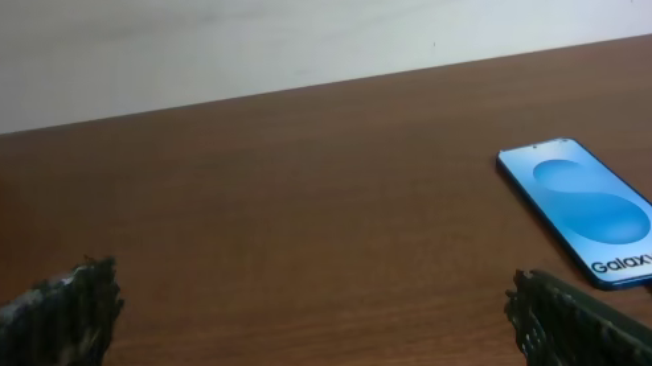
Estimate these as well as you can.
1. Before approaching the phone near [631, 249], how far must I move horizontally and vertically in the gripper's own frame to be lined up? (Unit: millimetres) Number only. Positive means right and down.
+207, +120
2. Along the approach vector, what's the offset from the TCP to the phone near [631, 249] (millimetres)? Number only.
152
